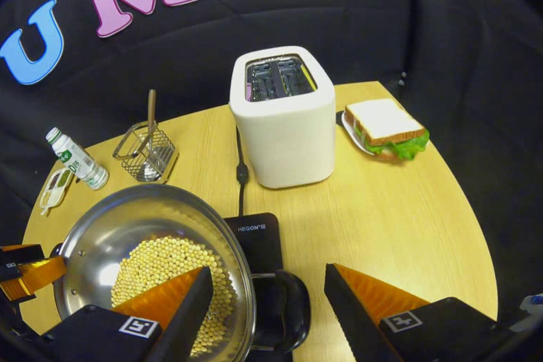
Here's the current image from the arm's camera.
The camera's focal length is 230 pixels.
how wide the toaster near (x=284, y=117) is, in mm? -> 109
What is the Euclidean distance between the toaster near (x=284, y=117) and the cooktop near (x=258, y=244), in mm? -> 160
